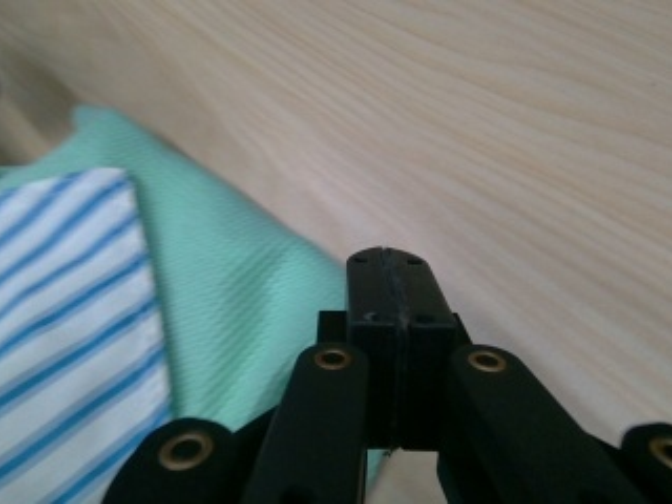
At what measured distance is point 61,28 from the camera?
0.24m

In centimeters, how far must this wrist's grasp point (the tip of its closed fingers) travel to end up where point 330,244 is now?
5.4

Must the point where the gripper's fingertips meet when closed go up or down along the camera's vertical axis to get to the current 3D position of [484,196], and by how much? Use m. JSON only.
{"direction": "up", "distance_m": 0.027}

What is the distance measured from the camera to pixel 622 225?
0.516ft

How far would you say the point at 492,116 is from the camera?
0.607 ft

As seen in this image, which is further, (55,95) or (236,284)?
(55,95)

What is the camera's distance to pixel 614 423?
5.06 inches

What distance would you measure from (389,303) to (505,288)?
85 millimetres

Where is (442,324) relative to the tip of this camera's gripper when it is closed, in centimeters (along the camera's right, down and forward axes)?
(0.8, 0.5, -3.9)

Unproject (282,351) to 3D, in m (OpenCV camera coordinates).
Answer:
(-0.016, 0.030, 0.139)

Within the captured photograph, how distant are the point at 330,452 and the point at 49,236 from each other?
15.9 cm

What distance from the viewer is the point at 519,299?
0.487ft

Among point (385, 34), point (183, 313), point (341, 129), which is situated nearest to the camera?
point (183, 313)

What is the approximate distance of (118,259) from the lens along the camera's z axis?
161 mm

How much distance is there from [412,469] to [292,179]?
11.0cm

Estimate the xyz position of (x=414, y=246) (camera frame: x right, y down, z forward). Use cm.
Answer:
(2.8, -0.2, 16.1)

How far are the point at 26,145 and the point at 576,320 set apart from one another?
0.23 metres

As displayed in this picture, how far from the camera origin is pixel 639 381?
0.437 feet

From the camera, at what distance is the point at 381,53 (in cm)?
20.9

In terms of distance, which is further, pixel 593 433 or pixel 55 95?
pixel 55 95

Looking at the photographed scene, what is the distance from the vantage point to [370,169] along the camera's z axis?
17.8cm

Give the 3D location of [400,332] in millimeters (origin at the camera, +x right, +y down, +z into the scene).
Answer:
(10, 13, 73)

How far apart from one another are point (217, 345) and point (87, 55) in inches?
6.93

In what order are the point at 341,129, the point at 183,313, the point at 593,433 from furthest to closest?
the point at 341,129 > the point at 183,313 > the point at 593,433

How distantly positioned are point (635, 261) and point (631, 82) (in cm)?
8.5

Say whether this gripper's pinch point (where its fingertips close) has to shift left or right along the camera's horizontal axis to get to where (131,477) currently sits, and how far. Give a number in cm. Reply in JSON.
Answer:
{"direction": "left", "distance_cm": 3.2}

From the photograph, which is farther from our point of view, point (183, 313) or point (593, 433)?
point (183, 313)
